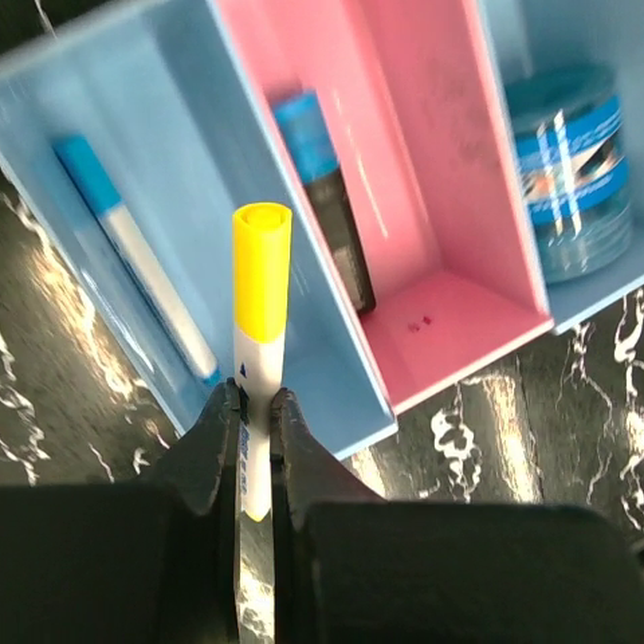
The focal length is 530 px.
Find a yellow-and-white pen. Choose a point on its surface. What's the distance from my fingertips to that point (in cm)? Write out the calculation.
Where the fingertips would meet: at (259, 395), depth ~ 14.9 cm
Yellow-and-white pen: at (262, 224), depth ~ 11.7 cm
Forward = object depth - fingertip depth = 11.7 - 14.9 = -3.2 cm
Right of the fingertips ~ 0.1 cm
Down from the fingertips ~ -4.2 cm
Straight-line distance = sqrt(forward**2 + right**2 + down**2) = sqrt((-3.2)**2 + 0.1**2 + (-4.2)**2) = 5.3 cm
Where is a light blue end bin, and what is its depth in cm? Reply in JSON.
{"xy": [140, 77], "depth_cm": 20.5}
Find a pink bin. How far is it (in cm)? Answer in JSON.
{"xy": [400, 73], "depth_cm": 21.5}
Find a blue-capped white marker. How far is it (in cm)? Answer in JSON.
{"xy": [74, 153], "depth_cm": 20.0}
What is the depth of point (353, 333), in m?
0.188
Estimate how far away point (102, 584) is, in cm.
4.2
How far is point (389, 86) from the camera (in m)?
0.229
